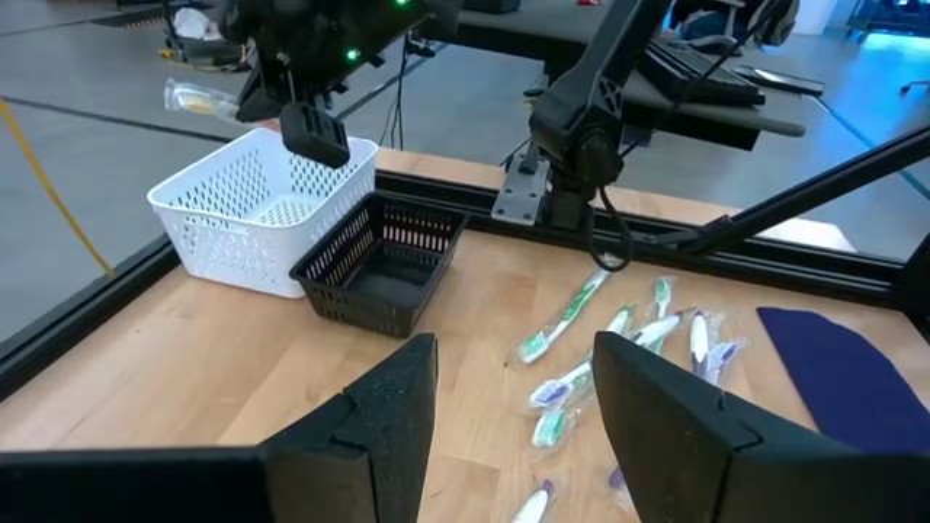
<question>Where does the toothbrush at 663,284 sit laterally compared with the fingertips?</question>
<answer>right by 18.5 centimeters</answer>
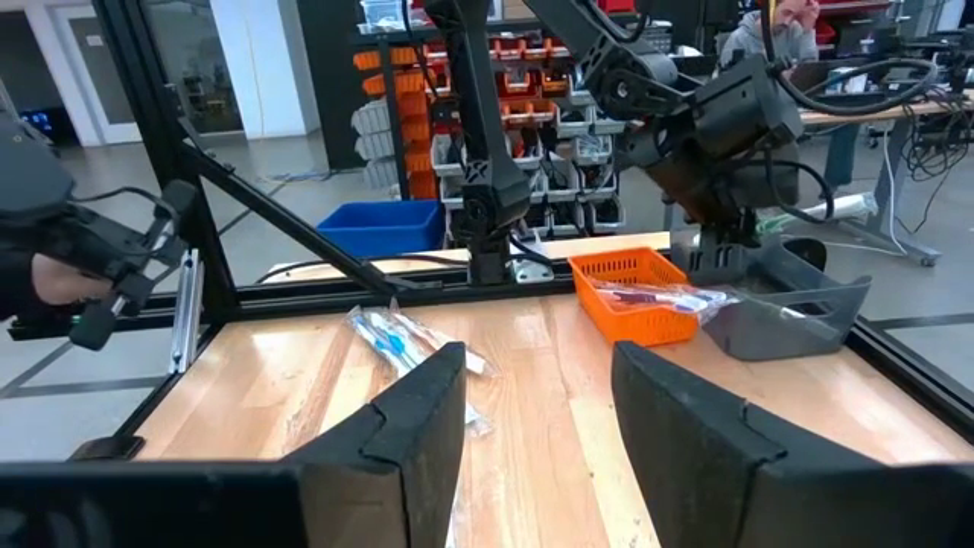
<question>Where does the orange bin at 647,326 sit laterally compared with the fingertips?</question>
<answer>right by 15.4 centimeters</answer>
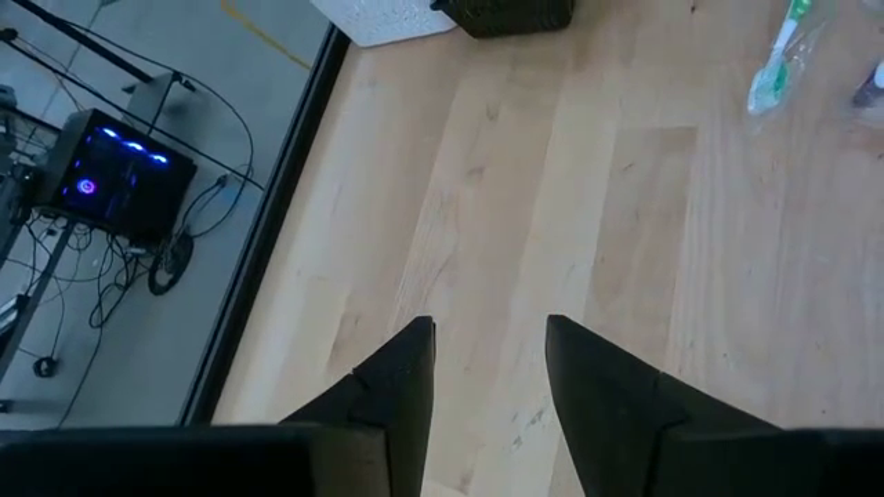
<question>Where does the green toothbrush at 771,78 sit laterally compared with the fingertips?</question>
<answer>right by 18.1 centimeters</answer>
